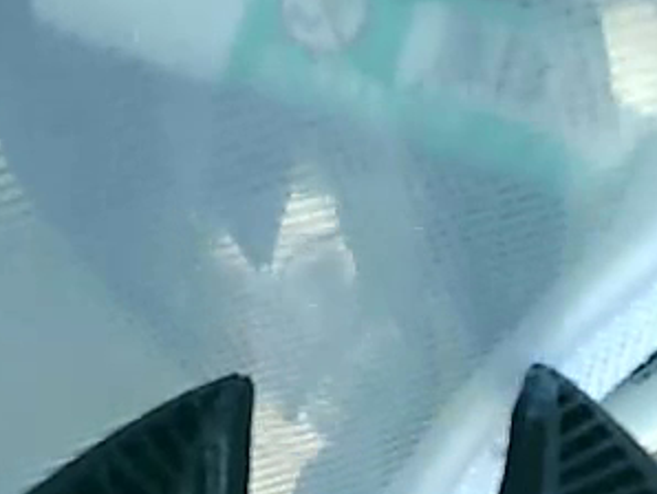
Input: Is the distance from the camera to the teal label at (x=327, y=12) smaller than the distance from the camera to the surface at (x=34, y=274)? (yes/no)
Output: yes
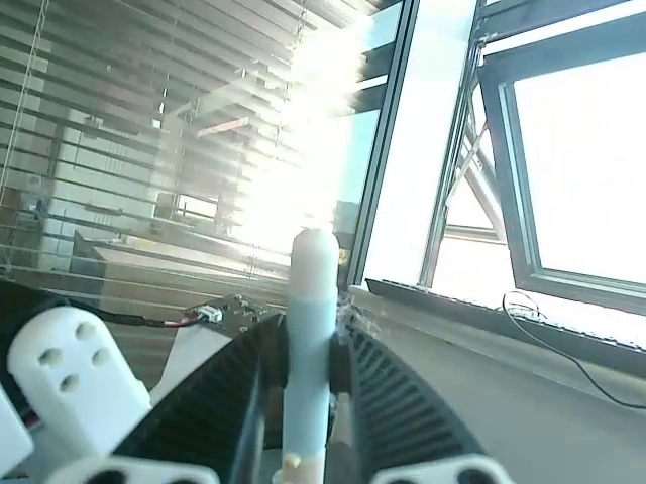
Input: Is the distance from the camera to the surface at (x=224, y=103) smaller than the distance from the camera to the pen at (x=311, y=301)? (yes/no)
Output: no
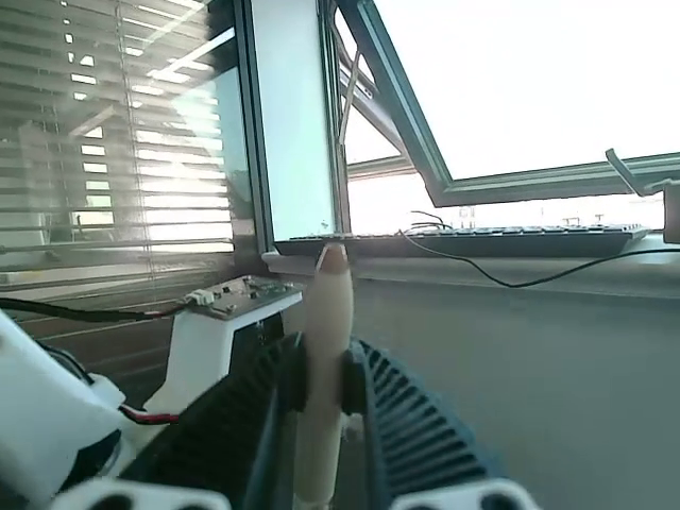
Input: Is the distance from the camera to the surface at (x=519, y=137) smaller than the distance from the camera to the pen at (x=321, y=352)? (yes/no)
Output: no
